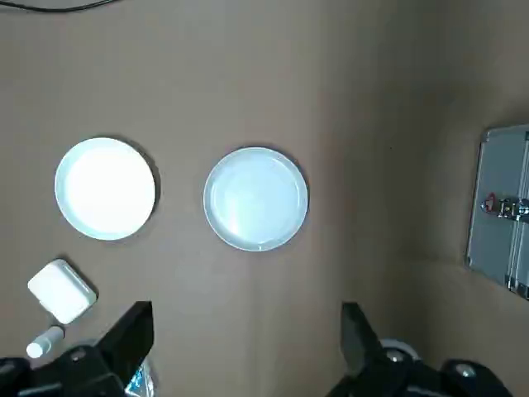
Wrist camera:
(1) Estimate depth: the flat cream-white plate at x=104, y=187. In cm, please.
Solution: About 57.8 centimeters.
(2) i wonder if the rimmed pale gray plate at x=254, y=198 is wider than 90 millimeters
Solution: yes
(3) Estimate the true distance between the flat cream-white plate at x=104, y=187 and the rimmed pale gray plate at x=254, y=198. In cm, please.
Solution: About 27.3 centimeters.
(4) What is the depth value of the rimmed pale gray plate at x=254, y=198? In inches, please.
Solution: I'd say 22.8 inches.
